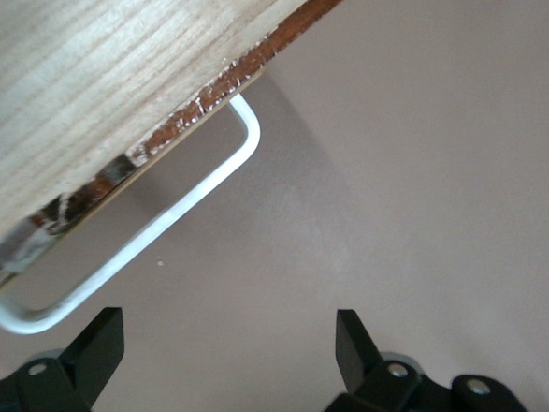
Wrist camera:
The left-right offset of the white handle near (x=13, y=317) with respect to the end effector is 9.8 centimetres to the left.
